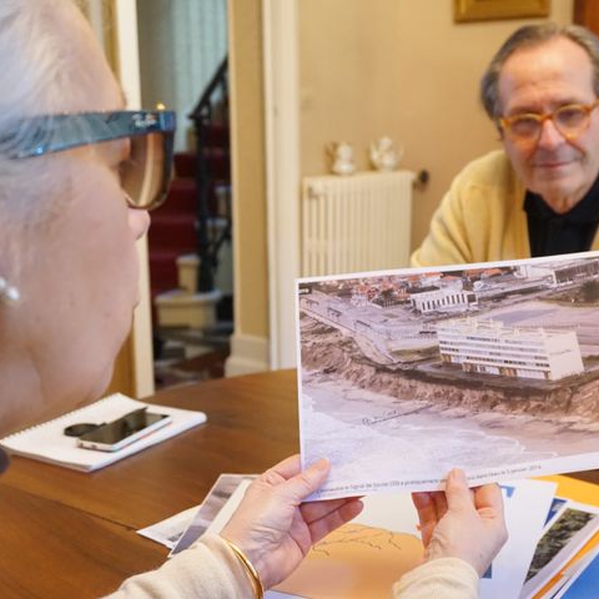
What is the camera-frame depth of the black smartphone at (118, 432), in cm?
115.8
